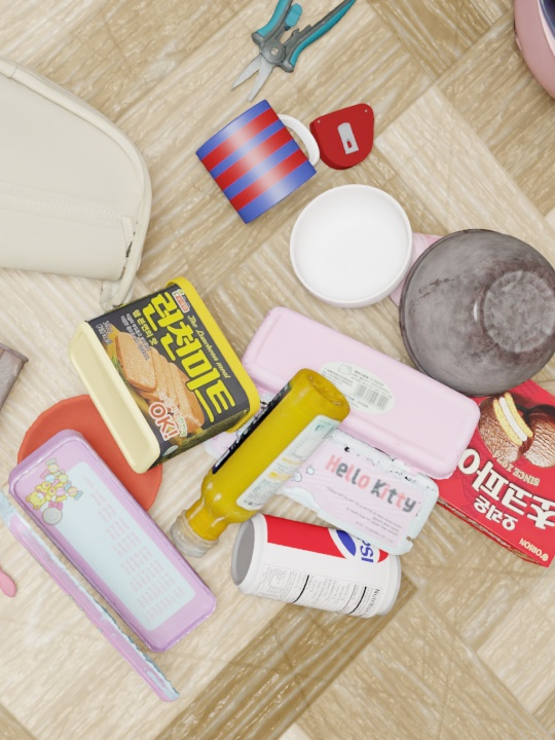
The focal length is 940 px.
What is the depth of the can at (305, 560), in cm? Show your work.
Edges: (233, 549), (400, 584)
Real size ≈ 14.8 cm
Size in the image = √((400 − 233)² + (584 − 549)²) = 171 px
Depth = focal length × real size ÷ size in the image = 940 × 14.8 ÷ 171 = 81.4 cm
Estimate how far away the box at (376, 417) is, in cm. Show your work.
Edges: (242, 356), (453, 470)
Real size ≈ 20.3 cm
Size in the image = √((453 − 242)² + (470 − 356)²) = 240 px
Depth = focal length × real size ÷ size in the image = 940 × 20.3 ÷ 240 = 79.5 cm
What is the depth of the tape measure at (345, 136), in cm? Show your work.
Edges: (311, 134), (373, 111)
Real size ≈ 6.0 cm
Size in the image = √((373 − 311)² + (134 − 111)²) = 66 px
Depth = focal length × real size ÷ size in the image = 940 × 6.0 ÷ 66 = 85.5 cm
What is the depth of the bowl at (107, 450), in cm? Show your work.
Edges: (28, 428), (162, 478)
Real size ≈ 12.1 cm
Size in the image = √((162 − 28)² + (478 − 428)²) = 143 px
Depth = focal length × real size ÷ size in the image = 940 × 12.1 ÷ 143 = 79.5 cm
